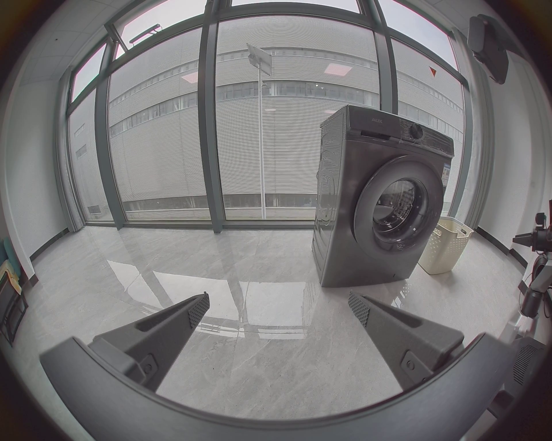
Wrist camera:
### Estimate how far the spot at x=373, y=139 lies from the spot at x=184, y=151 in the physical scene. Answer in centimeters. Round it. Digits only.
139

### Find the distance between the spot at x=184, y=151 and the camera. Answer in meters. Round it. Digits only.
1.13

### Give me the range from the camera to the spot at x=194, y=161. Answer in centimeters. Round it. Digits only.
117

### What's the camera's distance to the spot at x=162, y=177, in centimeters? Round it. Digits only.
123

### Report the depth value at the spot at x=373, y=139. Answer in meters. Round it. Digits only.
0.42

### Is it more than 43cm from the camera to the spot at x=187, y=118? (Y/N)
Y

